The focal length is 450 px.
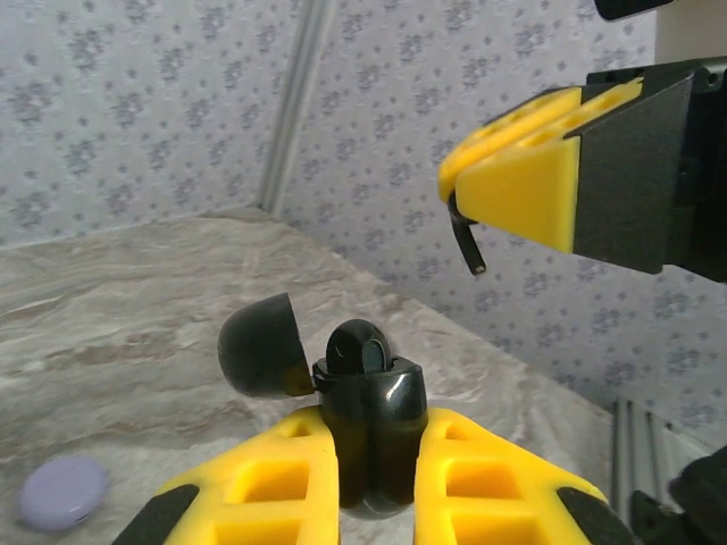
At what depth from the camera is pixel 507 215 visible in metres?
0.124

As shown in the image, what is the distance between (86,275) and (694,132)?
1.881 feet

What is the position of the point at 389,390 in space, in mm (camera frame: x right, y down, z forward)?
(5, 21, 80)

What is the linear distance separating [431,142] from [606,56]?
10.50 inches

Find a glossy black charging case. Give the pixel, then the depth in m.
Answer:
(376,422), 0.079 m

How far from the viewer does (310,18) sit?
0.763 m

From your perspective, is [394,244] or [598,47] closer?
[598,47]

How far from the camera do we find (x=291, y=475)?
0.230 feet

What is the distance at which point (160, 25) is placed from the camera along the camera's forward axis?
559mm

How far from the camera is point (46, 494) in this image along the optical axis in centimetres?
28.9

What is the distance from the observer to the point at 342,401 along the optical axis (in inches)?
3.18

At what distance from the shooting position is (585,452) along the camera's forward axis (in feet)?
1.802

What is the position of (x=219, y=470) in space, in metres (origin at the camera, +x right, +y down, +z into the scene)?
(-0.021, 0.030, 0.066)

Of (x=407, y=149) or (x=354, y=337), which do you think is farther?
(x=407, y=149)

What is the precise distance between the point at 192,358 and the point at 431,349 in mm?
324

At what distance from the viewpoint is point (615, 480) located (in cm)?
52.1

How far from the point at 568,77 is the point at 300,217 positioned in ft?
1.722

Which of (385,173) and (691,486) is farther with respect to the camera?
(385,173)
